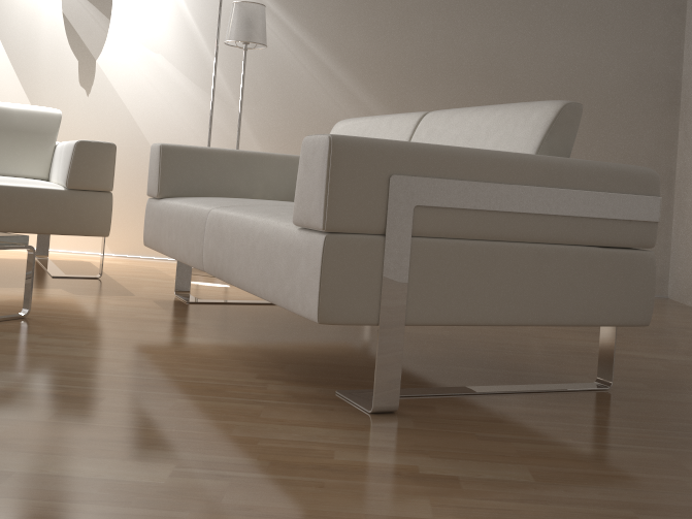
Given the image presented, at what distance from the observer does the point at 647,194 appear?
2181 millimetres

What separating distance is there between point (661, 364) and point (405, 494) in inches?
63.1

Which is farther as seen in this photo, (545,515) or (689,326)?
(689,326)

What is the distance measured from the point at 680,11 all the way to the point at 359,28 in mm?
1753

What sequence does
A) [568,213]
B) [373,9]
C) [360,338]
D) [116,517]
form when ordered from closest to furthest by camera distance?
[116,517] < [568,213] < [360,338] < [373,9]

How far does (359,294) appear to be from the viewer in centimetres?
189

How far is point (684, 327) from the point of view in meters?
3.72

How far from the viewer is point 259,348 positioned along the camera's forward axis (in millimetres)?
2586

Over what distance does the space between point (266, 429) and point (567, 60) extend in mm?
3606

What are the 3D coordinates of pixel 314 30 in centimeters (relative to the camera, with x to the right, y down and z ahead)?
(-17, -124, 481)

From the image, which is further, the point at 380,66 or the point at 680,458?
the point at 380,66

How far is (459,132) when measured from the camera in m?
2.62

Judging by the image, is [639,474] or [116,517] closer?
[116,517]

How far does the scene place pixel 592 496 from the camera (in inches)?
59.4

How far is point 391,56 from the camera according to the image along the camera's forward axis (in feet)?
15.8

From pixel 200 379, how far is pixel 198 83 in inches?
118

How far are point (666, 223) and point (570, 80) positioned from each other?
36.5 inches

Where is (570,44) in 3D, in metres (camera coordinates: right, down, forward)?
(1.22, -1.16, 4.79)

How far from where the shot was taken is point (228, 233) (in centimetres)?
243

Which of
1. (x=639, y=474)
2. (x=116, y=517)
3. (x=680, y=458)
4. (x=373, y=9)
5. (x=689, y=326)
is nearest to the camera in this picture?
(x=116, y=517)

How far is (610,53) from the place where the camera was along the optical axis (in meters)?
4.79

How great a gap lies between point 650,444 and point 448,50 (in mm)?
3307

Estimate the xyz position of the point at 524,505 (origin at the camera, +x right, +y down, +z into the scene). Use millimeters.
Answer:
(278, 378, 1447)
